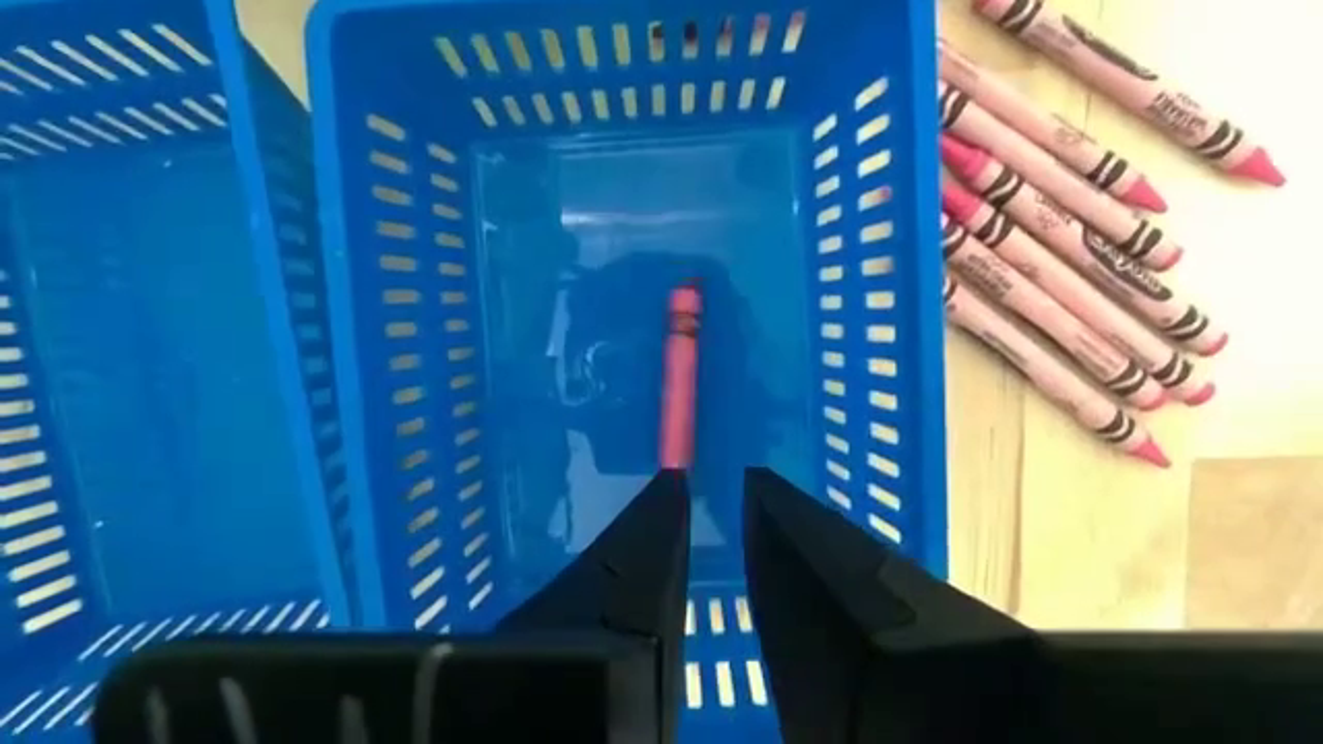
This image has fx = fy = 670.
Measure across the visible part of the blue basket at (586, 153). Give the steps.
Physical size ~ 11.2 cm
Opposite edges: (338, 374), (941, 361)
Apparent size = sqrt((941 - 338)**2 + (374 - 361)**2) = 603 px
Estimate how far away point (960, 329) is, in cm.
17.9
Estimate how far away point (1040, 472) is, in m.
0.18
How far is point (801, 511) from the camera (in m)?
0.09
